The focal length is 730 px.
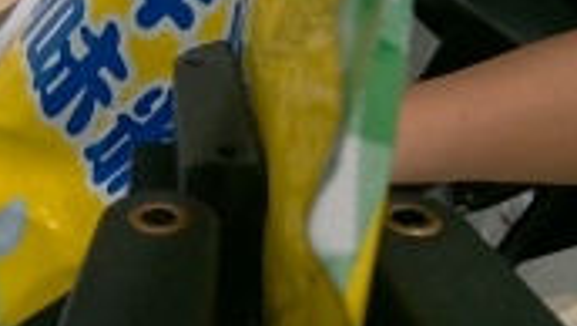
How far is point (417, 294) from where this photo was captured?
69 millimetres

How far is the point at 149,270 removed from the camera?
0.068 m

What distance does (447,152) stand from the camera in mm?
361

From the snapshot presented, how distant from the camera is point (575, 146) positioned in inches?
14.67

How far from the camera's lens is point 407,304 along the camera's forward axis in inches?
2.67

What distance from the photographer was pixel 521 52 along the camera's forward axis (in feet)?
1.256

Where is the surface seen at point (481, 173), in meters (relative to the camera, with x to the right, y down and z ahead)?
(0.091, 0.004, 0.373)

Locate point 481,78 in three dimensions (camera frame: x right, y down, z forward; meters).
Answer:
(0.091, -0.041, 0.369)

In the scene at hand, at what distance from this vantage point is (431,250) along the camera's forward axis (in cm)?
7.5

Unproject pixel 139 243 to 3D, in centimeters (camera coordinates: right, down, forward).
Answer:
(-1.5, 0.8, 7.2)

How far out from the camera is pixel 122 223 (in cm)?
7.5

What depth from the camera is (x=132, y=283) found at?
66 mm

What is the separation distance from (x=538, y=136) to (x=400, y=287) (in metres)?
0.317
